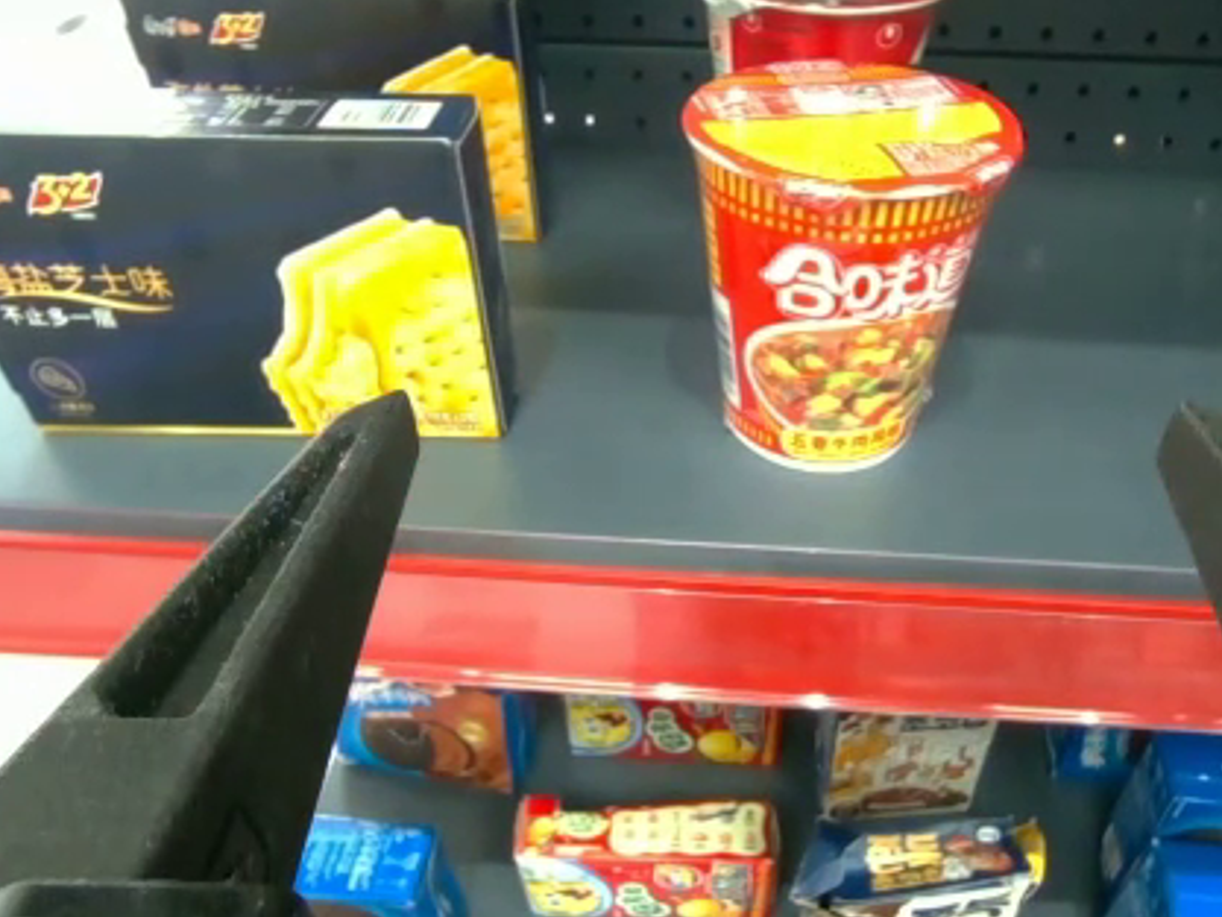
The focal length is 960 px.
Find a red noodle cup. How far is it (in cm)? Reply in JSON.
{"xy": [860, 153], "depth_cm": 24.1}
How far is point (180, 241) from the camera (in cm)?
27.5
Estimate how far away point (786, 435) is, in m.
0.292
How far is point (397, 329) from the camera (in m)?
0.285
